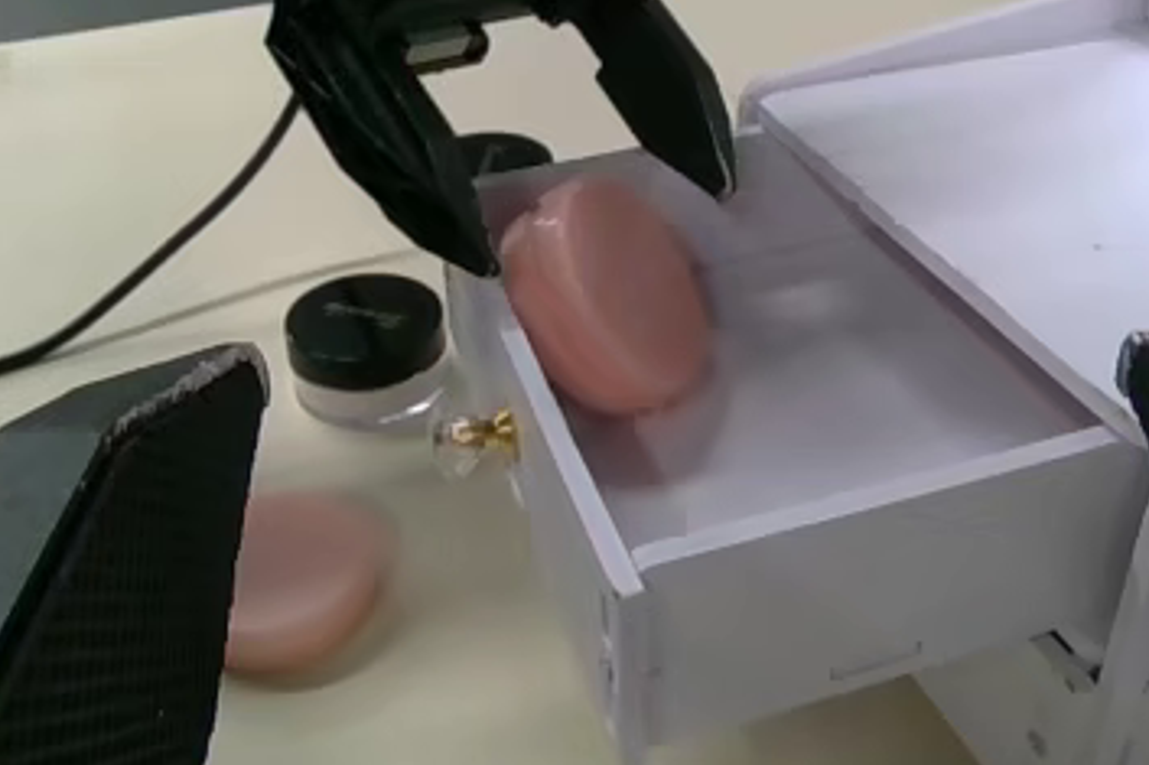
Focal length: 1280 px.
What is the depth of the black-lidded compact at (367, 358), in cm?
45.2
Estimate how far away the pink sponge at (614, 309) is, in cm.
28.7
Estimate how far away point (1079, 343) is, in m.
0.241
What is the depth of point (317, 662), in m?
0.333
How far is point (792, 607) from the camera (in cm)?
21.7
